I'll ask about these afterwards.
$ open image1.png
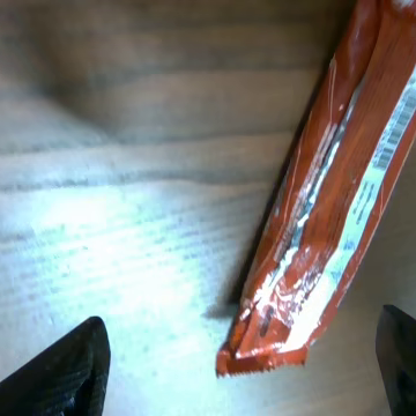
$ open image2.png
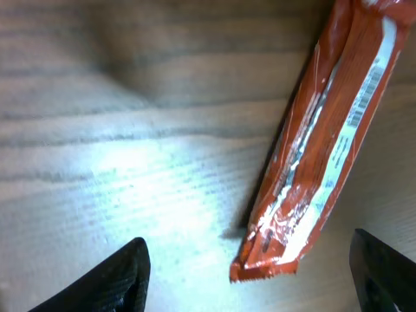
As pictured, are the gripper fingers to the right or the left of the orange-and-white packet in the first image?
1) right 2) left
2
